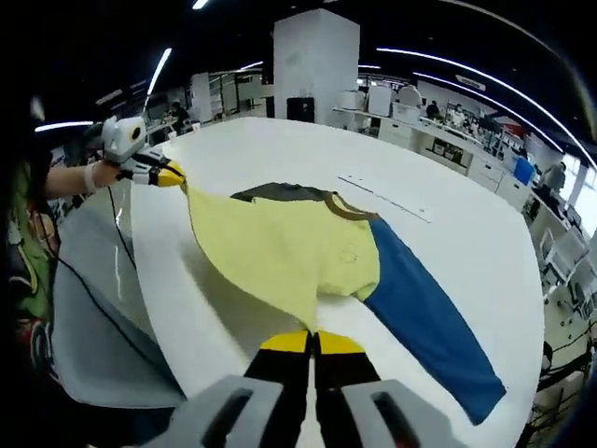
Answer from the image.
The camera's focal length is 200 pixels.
**What's the z-distance of the white table at [280, 140] from the camera?**
33.7 in.

**What's the z-distance of the blue sleeve at [429, 322] from the camera?**
9.2 in.

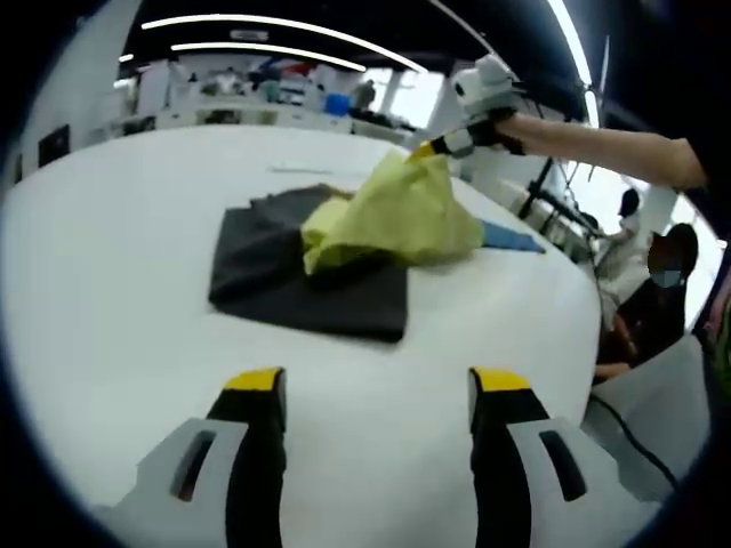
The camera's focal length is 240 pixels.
**What's the z-distance of the dark grey template at [297, 280] from the camera?**
7.8 in.

**What's the z-distance of pixel [411, 301] from the camera?**
8.8 in.

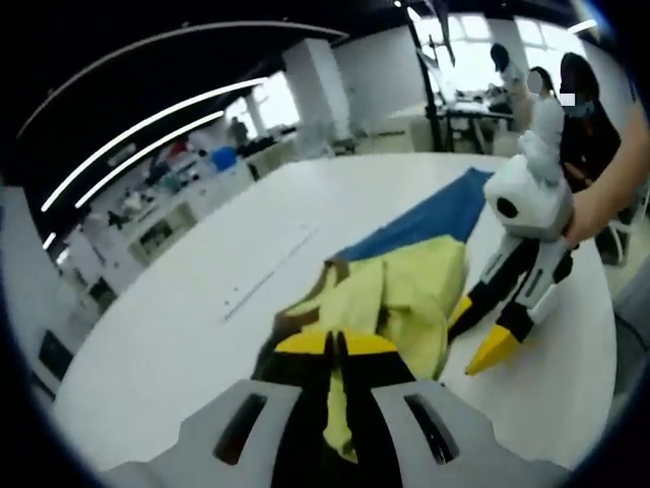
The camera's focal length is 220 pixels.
**What's the z-distance of the garment at [406, 290] from the camera?**
8.6 in.

**What's the z-distance of pixel [229, 297] from the camera?**
13.7 in.

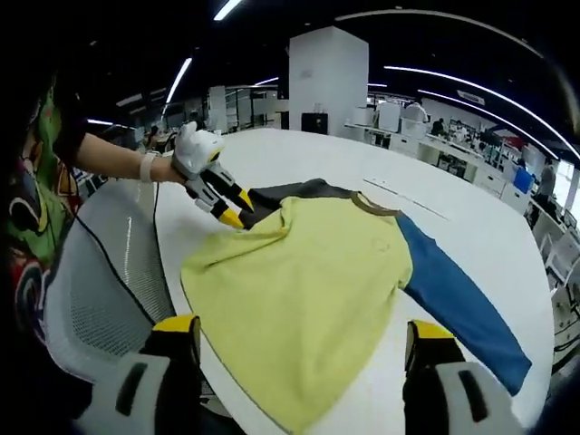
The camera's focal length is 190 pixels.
**What's the z-distance of the garment at [308, 290] from the camera?**
9.5 in.

**What's the z-distance of pixel [382, 242] from the camera?**
12.6 in.

